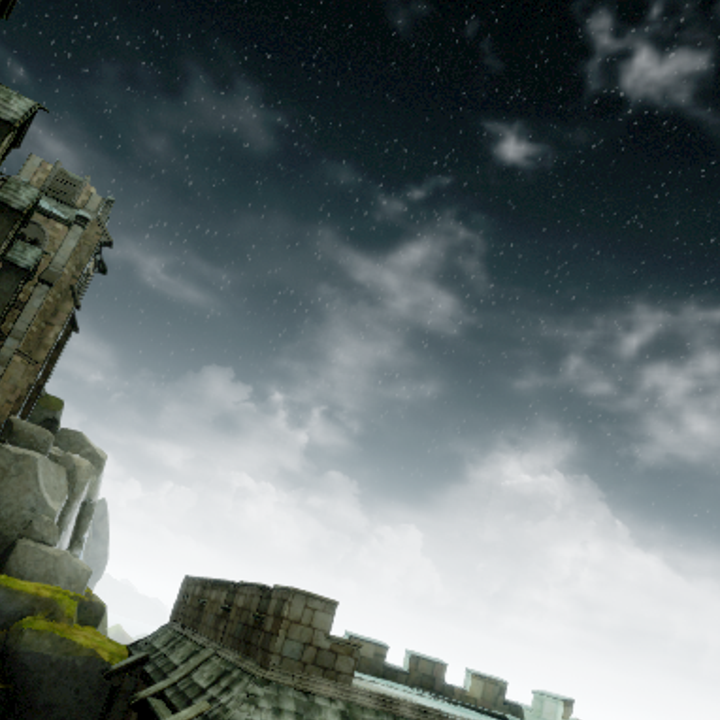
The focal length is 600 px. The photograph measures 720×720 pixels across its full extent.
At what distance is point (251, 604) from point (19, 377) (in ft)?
77.5

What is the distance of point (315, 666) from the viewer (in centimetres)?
1433

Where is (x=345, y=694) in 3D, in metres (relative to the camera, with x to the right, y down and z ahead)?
(-0.37, 8.13, 14.26)

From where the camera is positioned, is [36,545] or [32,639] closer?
[32,639]

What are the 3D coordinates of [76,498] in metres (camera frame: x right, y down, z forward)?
(-17.05, 8.36, 35.49)

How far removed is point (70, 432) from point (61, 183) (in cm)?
1638

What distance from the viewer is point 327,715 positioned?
13555 millimetres

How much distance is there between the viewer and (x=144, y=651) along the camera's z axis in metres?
20.9

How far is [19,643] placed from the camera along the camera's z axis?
71.5ft

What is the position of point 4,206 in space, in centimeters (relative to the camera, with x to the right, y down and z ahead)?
(-1536, -656, 2605)

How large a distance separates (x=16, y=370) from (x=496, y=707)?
31.8 m

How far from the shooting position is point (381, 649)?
96.5 feet

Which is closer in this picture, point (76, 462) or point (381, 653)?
point (381, 653)

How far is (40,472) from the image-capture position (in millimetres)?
31219

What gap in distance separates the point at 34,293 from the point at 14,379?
5.05 m

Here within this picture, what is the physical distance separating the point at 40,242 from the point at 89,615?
21.9 metres

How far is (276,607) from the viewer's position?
49.2 feet

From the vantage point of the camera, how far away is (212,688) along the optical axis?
14.6 metres

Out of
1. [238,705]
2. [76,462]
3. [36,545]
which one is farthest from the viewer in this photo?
[76,462]

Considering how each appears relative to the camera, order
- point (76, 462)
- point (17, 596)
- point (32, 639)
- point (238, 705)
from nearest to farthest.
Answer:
point (238, 705) < point (32, 639) < point (17, 596) < point (76, 462)

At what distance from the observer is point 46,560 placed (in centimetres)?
2915

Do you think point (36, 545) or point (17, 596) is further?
point (36, 545)

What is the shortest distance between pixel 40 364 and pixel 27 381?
3.94ft
